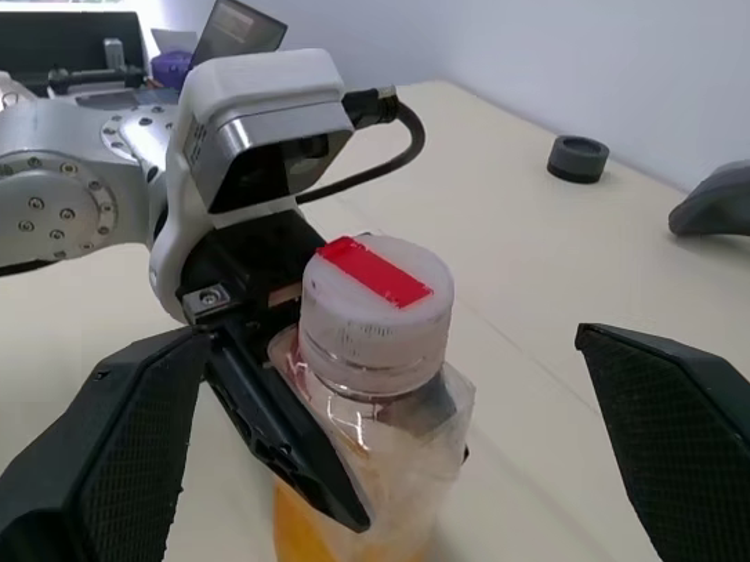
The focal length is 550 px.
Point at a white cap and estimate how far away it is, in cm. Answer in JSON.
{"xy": [366, 345], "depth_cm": 13.6}
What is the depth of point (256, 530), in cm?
27.1
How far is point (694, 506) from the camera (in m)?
0.071
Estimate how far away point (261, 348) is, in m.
0.180
